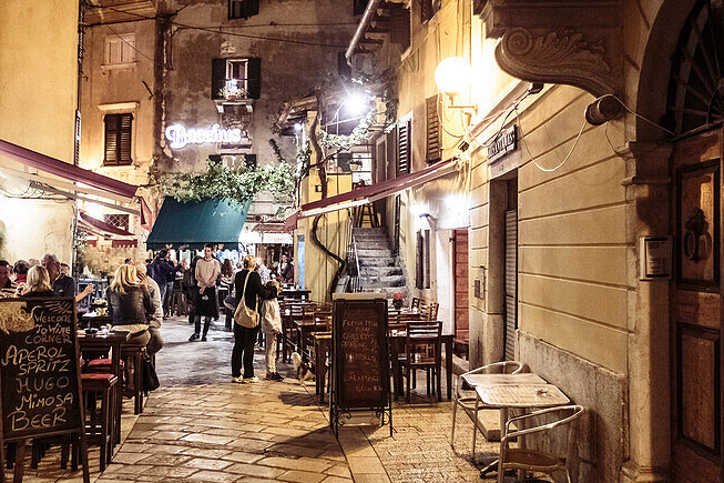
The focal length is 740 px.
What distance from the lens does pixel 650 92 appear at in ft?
16.5

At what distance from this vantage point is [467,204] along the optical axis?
39.1 ft

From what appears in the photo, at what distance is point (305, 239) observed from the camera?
21470 mm

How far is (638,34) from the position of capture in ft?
16.7

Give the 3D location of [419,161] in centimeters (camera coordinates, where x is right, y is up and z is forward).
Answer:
(115, 160, 1489)

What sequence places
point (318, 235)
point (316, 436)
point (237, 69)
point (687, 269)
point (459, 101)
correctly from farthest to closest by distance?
point (237, 69) > point (318, 235) > point (459, 101) > point (316, 436) > point (687, 269)

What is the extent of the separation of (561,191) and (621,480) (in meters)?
2.52

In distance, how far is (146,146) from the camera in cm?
2974

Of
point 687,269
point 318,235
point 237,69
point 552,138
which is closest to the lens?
point 687,269

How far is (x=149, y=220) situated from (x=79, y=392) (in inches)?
322

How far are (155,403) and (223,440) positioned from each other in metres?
2.50

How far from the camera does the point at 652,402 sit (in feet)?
16.2

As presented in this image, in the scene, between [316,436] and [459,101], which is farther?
[459,101]

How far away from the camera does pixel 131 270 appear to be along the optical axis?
1032 centimetres

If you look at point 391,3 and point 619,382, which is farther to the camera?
point 391,3

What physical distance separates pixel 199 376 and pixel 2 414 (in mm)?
6600

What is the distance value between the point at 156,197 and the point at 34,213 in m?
14.0

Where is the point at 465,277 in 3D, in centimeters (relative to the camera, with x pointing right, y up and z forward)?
(182, -63, 1312)

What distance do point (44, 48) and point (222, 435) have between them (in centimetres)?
1037

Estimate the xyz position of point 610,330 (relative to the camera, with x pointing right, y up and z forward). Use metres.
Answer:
(1.81, -0.65, 5.42)

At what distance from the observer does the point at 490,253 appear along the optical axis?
32.7ft

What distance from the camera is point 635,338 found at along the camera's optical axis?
16.3 ft

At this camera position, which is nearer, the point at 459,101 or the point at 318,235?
the point at 459,101
